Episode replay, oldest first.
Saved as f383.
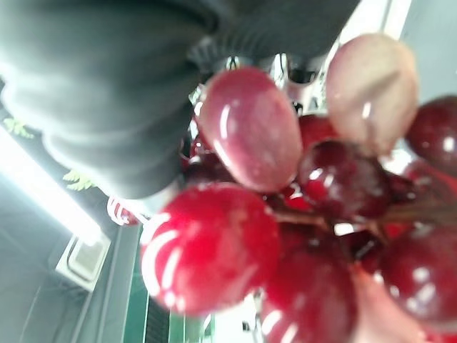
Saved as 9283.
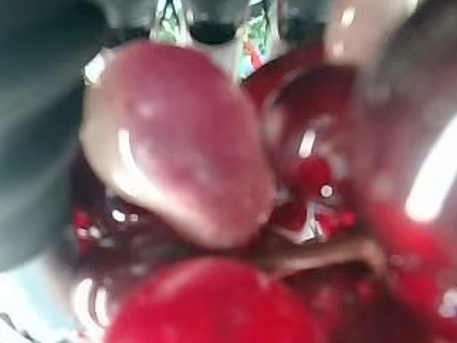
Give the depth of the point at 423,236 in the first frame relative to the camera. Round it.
7 centimeters from the camera.
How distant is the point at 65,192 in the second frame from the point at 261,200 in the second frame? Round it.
Around 3 centimeters, point to point.
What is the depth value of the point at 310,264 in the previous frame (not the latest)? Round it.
That's 8 centimeters.
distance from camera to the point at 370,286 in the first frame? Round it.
Its depth is about 8 centimeters.
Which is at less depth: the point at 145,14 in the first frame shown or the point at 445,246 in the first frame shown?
the point at 145,14 in the first frame shown
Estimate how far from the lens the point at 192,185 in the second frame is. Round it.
Looks like 7 centimeters.
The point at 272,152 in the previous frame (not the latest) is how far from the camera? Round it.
About 8 centimeters.
